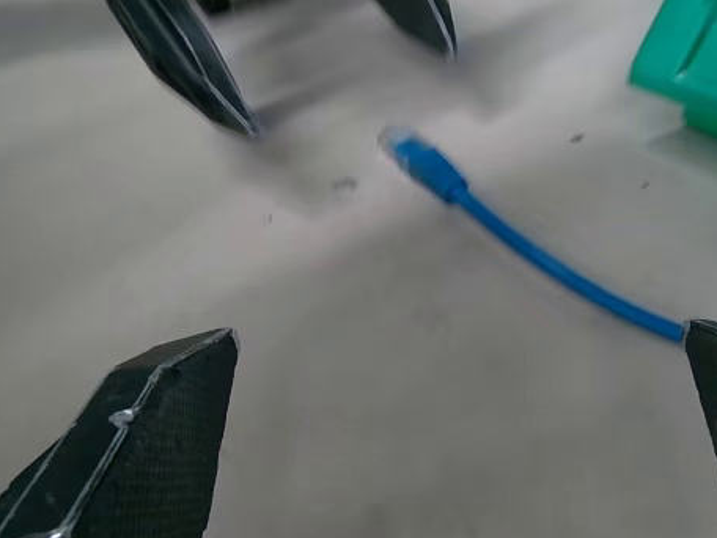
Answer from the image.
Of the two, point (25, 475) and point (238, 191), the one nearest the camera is point (25, 475).
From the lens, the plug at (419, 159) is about 20 cm away.
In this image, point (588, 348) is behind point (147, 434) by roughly 8 cm.
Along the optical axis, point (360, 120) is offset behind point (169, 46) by 4 cm.
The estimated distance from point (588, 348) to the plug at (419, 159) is 8 cm.
